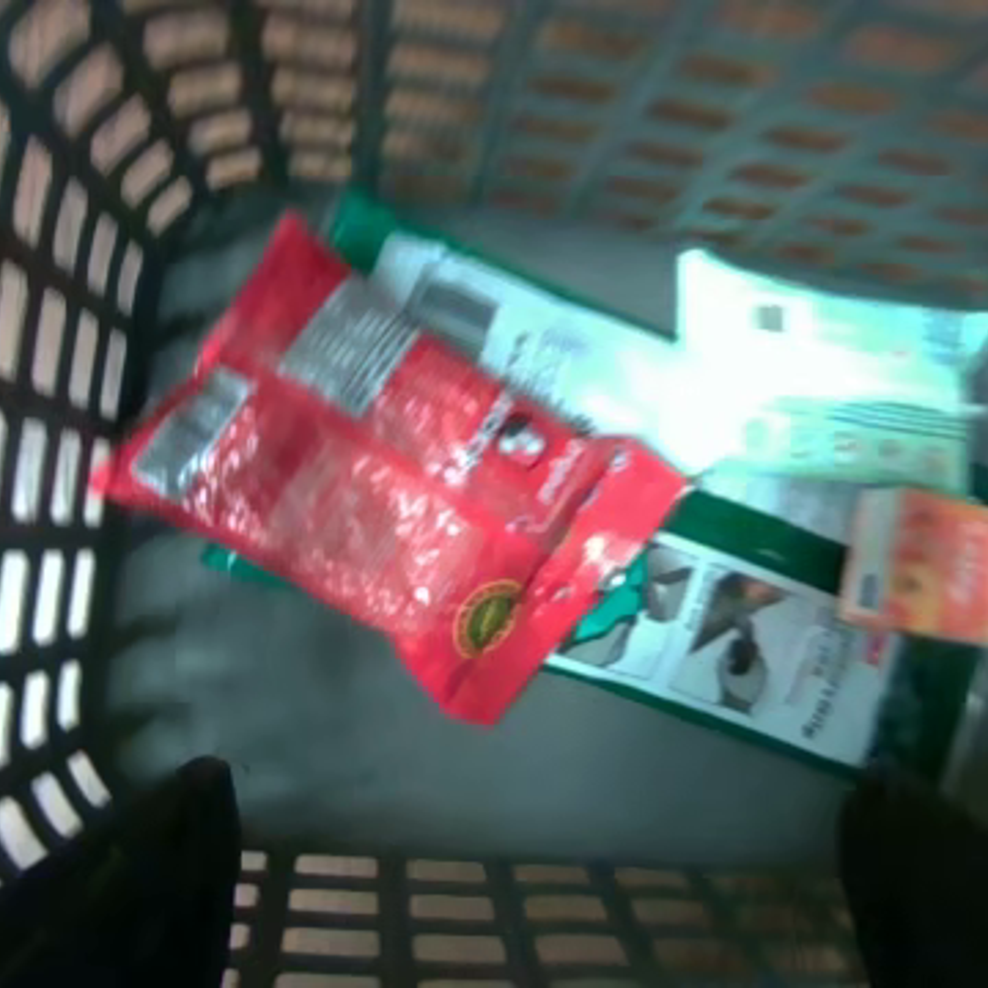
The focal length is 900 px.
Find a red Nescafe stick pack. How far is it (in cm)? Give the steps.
Location: (341, 451)
Endpoints: (202, 358), (585, 609)
Apparent size = sqrt((585 - 202)**2 + (609 - 358)**2) = 458 px
Physical size ~ 15.4 cm
Distance from the camera = focal length * physical size / apparent size = 900 * 15.4 / 458 = 30.3 cm
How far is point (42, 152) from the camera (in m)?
0.221
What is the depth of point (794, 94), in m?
0.236
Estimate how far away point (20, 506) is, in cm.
23.4
